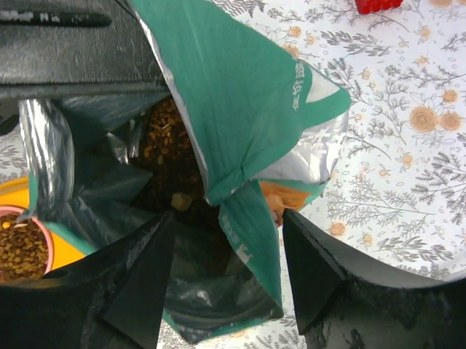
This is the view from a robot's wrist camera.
Where's the kibble seen at (x=13, y=243) relative to the claw, left or right?
Left.
How far forward until the jaws are level with the kibble seen at (x=13, y=243)?
About 120 millimeters.
